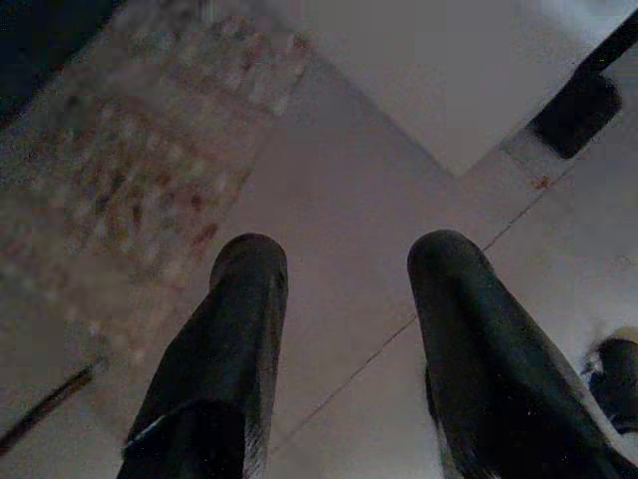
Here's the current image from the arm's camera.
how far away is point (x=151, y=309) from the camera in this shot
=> That's 68.5cm.
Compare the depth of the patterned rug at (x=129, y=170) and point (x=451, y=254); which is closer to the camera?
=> Point (x=451, y=254) is nearer the lens.
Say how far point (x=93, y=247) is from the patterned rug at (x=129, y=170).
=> Close to 15.1cm.
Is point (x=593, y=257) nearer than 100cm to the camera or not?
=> Yep
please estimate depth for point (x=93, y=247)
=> Its depth is about 70.8cm.
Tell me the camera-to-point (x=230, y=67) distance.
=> I'd estimate 69.6cm.
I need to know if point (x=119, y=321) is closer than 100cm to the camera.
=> Yep
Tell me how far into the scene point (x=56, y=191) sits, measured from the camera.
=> 73.1cm.
